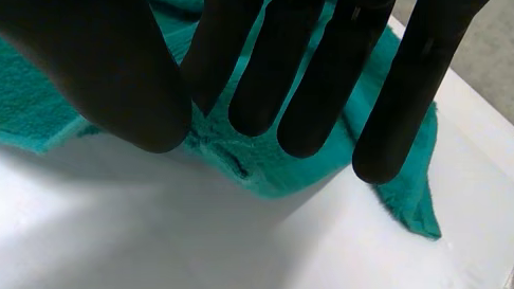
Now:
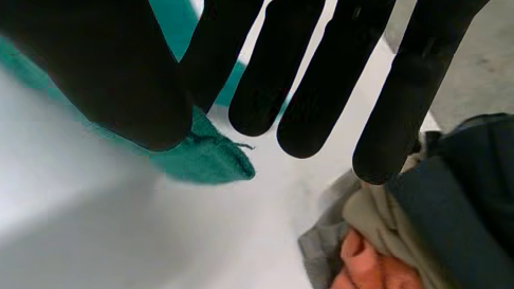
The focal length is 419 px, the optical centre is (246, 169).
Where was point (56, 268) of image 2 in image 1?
out of view
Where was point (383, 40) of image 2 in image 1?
[466, 86]
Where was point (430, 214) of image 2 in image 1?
out of view
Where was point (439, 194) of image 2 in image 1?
out of view
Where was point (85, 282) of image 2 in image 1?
out of view
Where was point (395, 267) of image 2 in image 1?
out of view
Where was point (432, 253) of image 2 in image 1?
out of view
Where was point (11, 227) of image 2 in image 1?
out of view
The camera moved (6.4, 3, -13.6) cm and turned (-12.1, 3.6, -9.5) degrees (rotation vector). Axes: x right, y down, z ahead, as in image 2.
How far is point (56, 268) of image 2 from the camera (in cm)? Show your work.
Same point in image 1: out of view, so can't triangulate
Depth by eye ≈ 25.9 cm
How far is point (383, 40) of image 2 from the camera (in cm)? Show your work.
Same point in image 1: (466, 86)
Lens distortion: small
With the camera's turn undone = (466, 86) rotated by (12.1, -3.6, 9.5) degrees = (463, 31)
Disparity in x = 463 - 383 = 80 px
Pixels from centre = 463 - 246 = 217 px
Depth = (focal length * move right - pixels from centre * move ahead) / disparity = (419 * 6.4 - 217 * (-13.6)) / 80 = (2681.6 - (-2951.2)) / 80 = 5632.8 / 80 = 70.4 cm
